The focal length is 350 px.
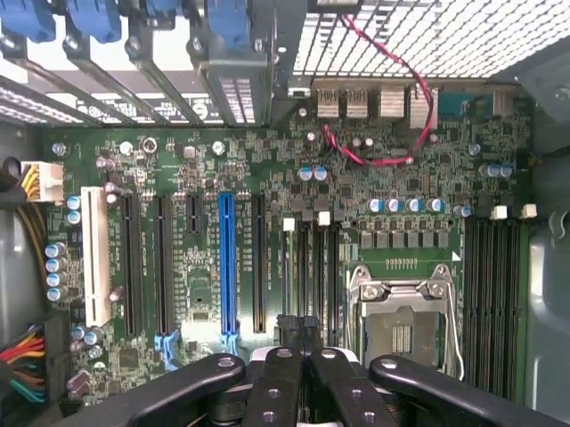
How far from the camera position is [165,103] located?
17.4 centimetres

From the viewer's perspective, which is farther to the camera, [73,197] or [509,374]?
[509,374]

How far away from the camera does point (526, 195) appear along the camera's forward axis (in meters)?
0.243

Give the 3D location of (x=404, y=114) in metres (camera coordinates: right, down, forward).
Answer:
(0.072, -0.062, 0.209)

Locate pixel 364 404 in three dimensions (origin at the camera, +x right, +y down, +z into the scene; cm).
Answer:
(1.8, 4.2, 7.8)

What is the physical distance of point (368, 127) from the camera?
0.233 meters

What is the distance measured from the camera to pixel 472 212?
237mm

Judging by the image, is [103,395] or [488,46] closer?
[488,46]

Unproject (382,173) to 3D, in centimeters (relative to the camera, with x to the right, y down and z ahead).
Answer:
(6.6, -2.9, 23.6)

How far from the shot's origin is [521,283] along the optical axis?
24.5 centimetres

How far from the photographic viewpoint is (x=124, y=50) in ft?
0.389

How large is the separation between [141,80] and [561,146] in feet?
0.796

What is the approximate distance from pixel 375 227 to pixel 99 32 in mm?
187

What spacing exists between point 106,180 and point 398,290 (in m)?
0.205

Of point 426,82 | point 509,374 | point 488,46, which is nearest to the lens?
point 488,46

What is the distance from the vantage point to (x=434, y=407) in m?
0.088

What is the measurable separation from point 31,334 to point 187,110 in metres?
0.158

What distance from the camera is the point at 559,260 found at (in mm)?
227

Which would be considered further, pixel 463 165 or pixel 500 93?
pixel 463 165

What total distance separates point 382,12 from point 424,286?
0.176m

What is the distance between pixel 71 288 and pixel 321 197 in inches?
6.89

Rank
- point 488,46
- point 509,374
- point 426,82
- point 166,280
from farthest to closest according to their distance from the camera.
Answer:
1. point 509,374
2. point 166,280
3. point 426,82
4. point 488,46

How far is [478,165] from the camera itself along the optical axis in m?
0.240
